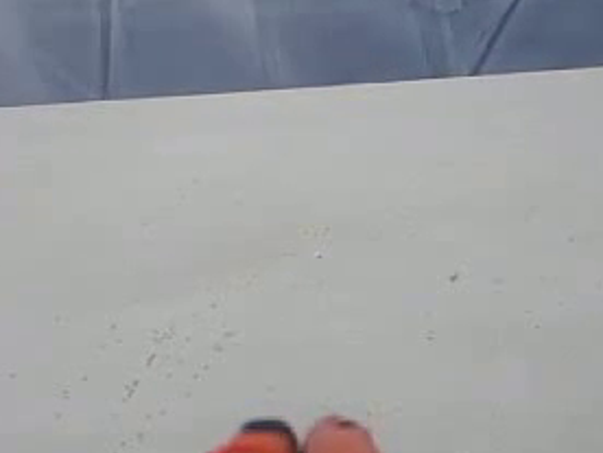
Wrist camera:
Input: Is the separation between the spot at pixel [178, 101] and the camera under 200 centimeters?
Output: Yep.
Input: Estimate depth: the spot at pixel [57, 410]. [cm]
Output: About 43.1 centimeters.
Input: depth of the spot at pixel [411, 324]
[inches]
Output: About 18.2 inches.
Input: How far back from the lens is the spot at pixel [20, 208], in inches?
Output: About 22.9 inches.
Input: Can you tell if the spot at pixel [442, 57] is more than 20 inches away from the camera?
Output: Yep.
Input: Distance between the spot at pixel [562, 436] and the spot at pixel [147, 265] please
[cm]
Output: About 21.9 centimeters.
